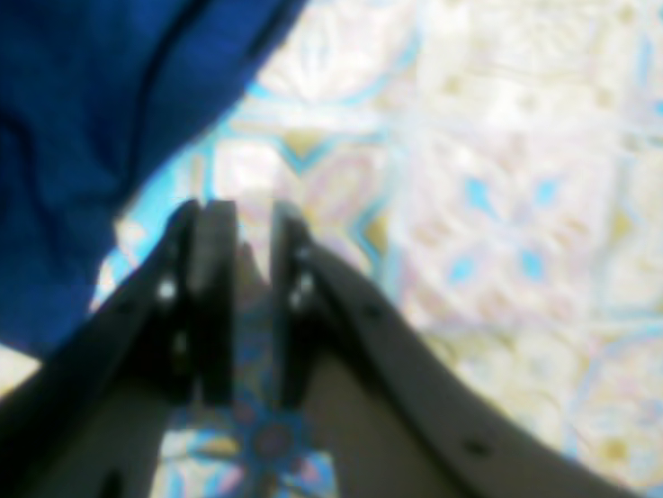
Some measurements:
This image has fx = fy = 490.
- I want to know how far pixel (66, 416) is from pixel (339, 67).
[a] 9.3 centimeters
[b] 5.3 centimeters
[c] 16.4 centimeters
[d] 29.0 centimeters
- [c] 16.4 centimeters
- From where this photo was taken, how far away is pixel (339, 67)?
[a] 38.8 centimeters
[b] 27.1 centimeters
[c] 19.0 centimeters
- [c] 19.0 centimeters
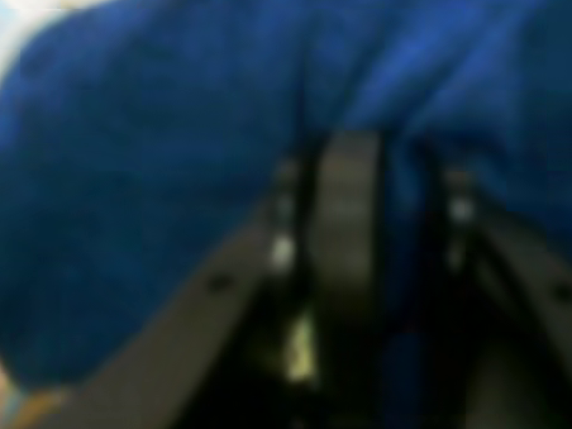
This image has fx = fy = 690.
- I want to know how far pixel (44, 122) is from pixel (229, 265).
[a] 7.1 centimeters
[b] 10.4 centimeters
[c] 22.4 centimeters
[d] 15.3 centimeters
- [a] 7.1 centimeters
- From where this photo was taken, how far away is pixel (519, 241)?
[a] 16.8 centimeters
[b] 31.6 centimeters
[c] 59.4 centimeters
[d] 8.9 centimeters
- [d] 8.9 centimeters
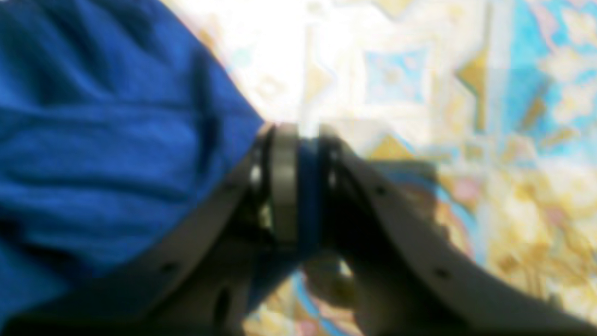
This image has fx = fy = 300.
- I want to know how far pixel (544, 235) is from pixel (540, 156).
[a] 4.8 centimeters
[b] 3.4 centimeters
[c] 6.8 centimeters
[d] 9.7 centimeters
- [b] 3.4 centimeters
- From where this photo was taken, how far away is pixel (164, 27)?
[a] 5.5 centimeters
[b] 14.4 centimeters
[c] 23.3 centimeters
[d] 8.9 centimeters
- [b] 14.4 centimeters
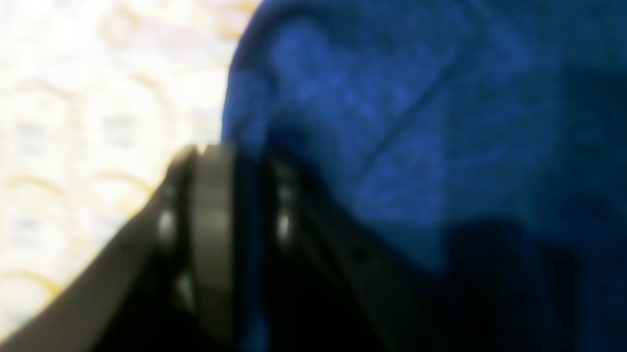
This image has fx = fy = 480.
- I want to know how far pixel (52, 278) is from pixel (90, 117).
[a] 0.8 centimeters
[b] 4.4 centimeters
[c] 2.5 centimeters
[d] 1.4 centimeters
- [b] 4.4 centimeters
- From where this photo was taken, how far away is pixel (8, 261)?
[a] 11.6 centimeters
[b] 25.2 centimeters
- [a] 11.6 centimeters
